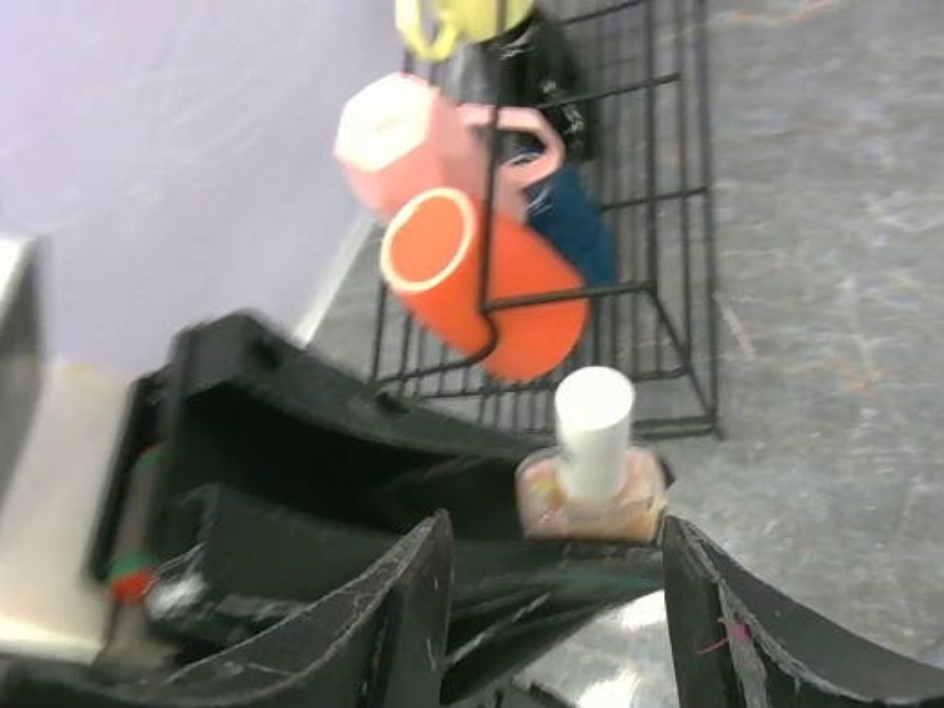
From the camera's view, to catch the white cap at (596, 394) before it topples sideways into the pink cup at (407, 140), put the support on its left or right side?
Left
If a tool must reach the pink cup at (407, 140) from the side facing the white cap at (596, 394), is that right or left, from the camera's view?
Right
